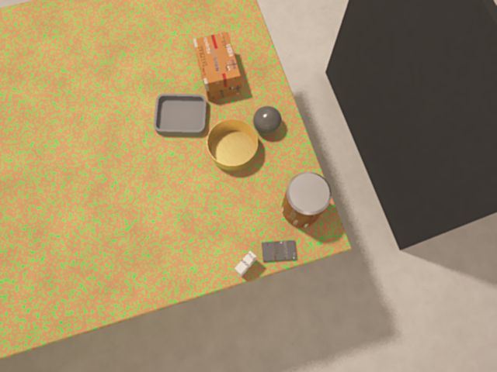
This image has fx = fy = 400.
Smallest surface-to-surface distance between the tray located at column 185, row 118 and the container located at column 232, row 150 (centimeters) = 2.1 centimeters
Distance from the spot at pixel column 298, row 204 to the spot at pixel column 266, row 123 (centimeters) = 19.0 centimeters
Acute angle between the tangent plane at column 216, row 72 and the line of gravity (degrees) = 90 deg
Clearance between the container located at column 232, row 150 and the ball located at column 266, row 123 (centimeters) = 0.9 centimeters
